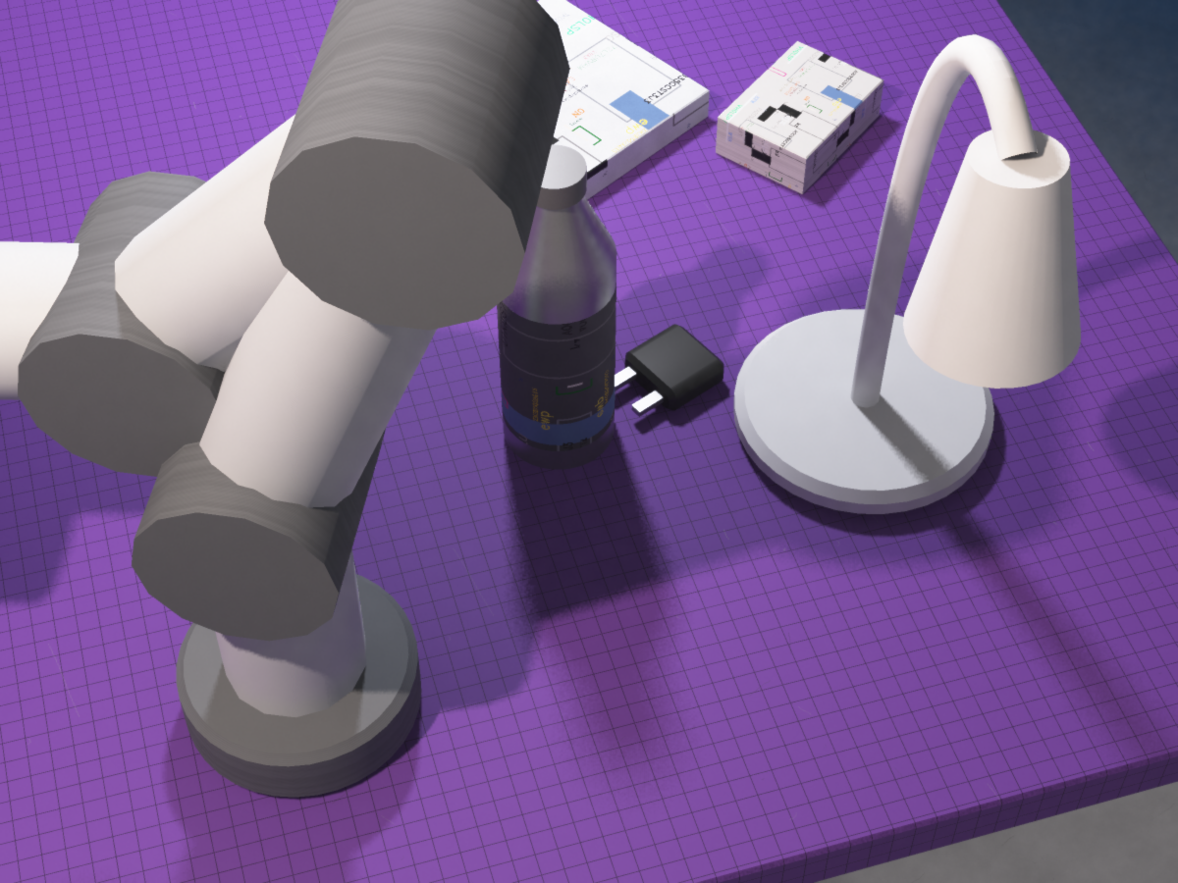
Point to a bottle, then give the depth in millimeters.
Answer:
(561, 328), 971 millimeters

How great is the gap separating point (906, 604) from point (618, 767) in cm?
17.0

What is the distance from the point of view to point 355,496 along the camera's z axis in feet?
2.719

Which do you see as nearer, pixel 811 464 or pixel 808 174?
pixel 811 464

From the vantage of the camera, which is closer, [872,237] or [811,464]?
[811,464]

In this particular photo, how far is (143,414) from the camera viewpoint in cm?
80.2

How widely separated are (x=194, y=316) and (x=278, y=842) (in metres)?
0.278

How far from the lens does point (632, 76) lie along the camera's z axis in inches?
48.10

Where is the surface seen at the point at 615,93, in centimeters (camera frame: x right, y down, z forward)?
(1.6, -20.8, 121.1)

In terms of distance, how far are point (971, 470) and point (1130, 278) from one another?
0.607ft

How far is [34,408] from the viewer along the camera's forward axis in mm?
810

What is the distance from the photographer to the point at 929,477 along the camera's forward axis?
3.368 ft

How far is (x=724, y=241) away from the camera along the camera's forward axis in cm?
116.1

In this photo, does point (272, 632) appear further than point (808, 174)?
No

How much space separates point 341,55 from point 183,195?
187 millimetres

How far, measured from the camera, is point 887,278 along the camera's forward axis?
3.210ft

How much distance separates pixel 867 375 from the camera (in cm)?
103.7

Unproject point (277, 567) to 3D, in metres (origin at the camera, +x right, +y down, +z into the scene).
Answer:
(-0.123, 0.050, 0.801)
